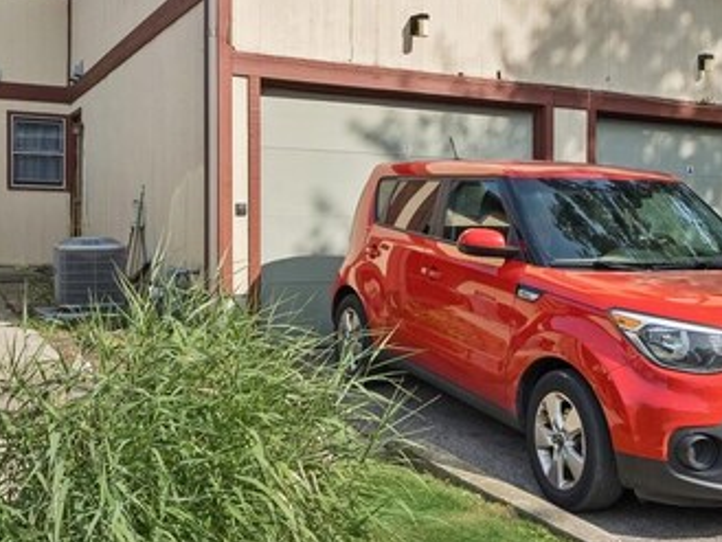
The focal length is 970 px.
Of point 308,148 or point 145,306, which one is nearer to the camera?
point 145,306

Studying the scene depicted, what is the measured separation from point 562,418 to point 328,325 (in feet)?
15.3

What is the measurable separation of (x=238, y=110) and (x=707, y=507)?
17.5 ft

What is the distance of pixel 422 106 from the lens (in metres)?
9.60

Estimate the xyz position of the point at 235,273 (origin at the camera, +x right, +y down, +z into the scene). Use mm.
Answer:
(-1088, 19, 8582)

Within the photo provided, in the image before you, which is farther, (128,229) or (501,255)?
(128,229)

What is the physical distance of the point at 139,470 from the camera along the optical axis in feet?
10.0

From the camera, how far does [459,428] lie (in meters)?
6.18

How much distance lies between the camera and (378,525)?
3.62m

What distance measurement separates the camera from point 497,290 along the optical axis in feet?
17.3

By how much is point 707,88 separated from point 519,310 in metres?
7.28

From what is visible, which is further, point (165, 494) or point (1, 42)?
point (1, 42)

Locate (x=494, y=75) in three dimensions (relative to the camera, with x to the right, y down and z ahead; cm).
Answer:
(136, -198, 980)

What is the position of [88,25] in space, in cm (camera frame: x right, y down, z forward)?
(-392, -356, 1428)

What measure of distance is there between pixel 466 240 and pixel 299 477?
2288 mm

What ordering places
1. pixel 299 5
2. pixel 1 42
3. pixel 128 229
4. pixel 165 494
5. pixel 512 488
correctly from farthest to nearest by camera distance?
pixel 1 42
pixel 128 229
pixel 299 5
pixel 512 488
pixel 165 494

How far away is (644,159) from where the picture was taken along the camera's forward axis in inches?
428

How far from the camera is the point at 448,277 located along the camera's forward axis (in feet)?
19.0

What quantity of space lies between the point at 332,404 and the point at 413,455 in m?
1.86

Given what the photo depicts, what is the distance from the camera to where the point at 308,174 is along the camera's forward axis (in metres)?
9.10

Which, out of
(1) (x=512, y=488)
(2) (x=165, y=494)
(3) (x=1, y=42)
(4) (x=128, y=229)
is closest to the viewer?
(2) (x=165, y=494)

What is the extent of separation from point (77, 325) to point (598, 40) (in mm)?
8110

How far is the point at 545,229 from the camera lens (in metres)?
5.33
